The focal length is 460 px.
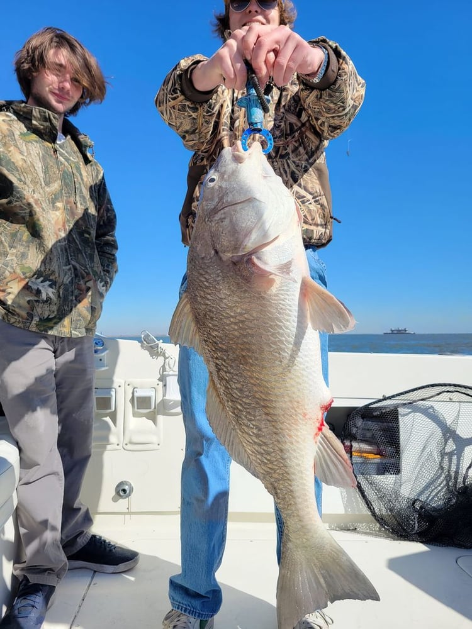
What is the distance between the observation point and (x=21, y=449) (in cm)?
274

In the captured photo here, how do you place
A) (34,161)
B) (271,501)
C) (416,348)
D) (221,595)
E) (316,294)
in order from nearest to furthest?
(316,294), (221,595), (34,161), (271,501), (416,348)

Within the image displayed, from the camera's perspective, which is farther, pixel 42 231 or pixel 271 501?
pixel 271 501

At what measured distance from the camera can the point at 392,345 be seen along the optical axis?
2967cm

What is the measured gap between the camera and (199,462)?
7.74 feet

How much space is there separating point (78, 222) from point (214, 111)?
145 centimetres

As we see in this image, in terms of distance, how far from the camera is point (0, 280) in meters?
2.80

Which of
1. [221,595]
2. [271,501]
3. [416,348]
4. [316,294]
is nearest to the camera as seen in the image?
[316,294]

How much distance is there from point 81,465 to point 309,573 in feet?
6.53

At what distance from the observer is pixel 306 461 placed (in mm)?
1840

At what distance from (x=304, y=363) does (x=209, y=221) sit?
0.70 meters

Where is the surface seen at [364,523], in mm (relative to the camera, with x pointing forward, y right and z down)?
(3877, 1072, 1752)

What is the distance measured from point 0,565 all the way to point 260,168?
8.43 ft

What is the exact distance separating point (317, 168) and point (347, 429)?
257 cm

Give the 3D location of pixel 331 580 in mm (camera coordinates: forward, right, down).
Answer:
(1761, 362, 1011)

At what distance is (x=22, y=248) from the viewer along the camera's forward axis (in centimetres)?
290

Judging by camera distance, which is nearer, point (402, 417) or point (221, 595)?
point (221, 595)

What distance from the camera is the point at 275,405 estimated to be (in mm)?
1786

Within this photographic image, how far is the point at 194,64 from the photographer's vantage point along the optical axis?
2021 mm

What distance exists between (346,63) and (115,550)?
10.9 feet

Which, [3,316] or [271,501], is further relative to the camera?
[271,501]

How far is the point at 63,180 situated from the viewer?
321 centimetres

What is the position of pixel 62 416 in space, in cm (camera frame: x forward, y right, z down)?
(314, -118, 69)
